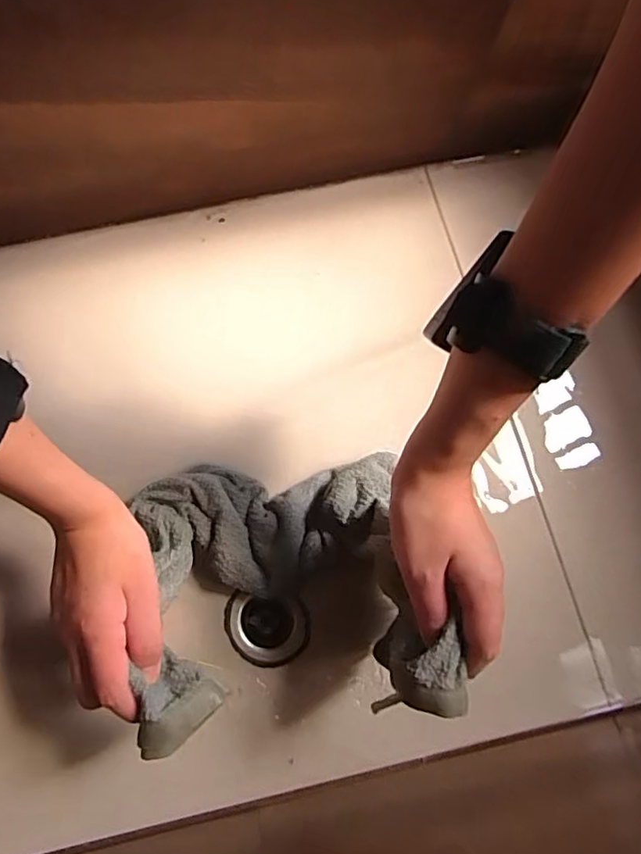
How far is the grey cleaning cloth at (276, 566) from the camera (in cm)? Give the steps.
Edge pixels: (129, 670), (466, 670)
Real size ≈ 22.1 cm
Size in pixels = 466 - 129 = 337 px
Focal length ≈ 570 px
Distance = focal length · real size / size in pixels = 570 · 22.1 / 337 = 37.4 cm
